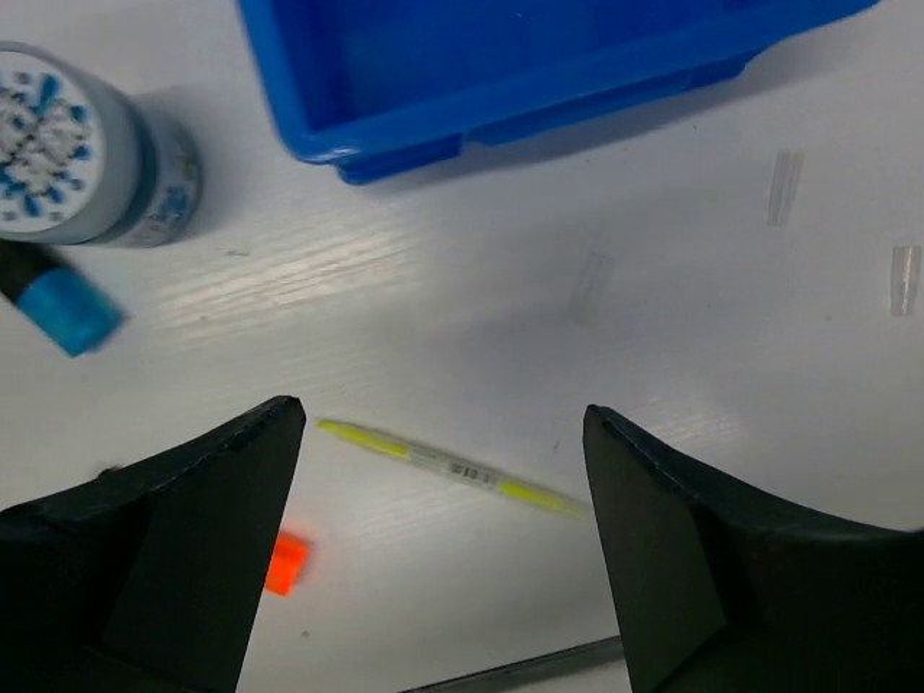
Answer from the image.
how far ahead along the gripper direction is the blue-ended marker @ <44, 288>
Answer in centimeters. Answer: 9.5
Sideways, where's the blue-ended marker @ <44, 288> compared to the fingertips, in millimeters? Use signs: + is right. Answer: -179
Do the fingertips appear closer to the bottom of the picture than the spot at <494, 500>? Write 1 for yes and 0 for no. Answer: 0
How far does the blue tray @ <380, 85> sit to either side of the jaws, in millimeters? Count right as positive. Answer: -31
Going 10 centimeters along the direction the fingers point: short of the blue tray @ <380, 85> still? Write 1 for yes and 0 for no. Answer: 1
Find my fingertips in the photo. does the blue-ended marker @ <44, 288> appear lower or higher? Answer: higher
